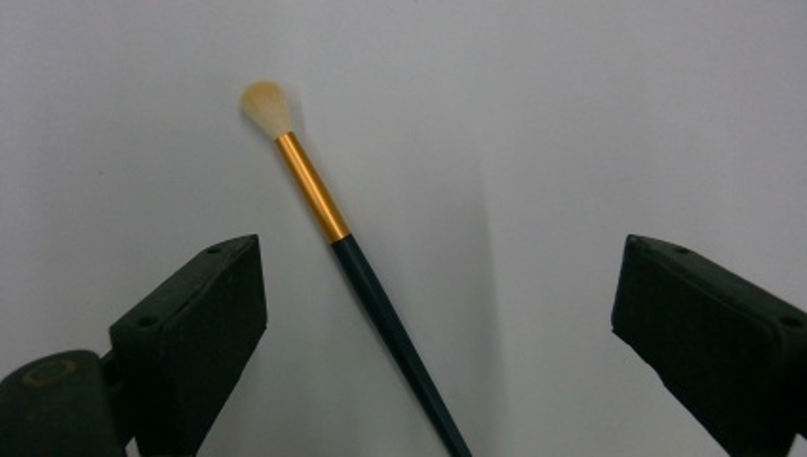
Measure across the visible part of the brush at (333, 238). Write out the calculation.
Physical size ≈ 11.2 cm
Endpoints: (253, 83), (420, 404)
Size in the image = √((420 − 253)² + (404 − 83)²) = 362 px
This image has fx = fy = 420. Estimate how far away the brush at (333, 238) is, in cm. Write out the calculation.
Depth = focal length × physical size ÷ size in the image = 420 × 11.2 ÷ 362 = 13.0 cm
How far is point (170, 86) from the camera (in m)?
0.120
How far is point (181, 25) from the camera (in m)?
0.122
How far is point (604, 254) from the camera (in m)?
0.155
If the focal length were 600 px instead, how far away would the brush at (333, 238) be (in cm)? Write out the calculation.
Depth = focal length × physical size ÷ size in the image = 600 × 11.2 ÷ 362 = 18.6 cm
